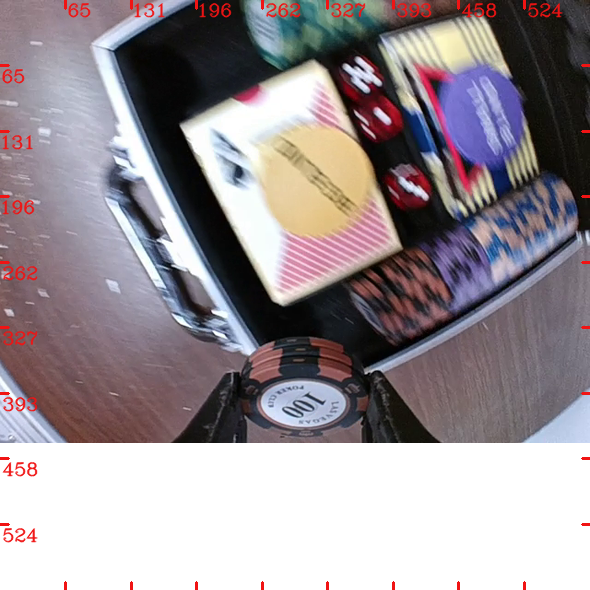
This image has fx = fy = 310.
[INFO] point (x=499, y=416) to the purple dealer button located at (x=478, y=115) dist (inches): 10.7
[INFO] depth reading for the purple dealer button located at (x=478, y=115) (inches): 4.6
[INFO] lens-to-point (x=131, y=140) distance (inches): 4.6
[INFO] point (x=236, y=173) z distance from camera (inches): 5.1
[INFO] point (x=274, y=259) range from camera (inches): 5.4
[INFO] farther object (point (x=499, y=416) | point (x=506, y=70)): point (x=499, y=416)
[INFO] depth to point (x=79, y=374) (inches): 6.9
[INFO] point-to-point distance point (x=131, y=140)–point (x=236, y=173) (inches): 1.9
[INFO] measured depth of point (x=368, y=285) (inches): 5.4
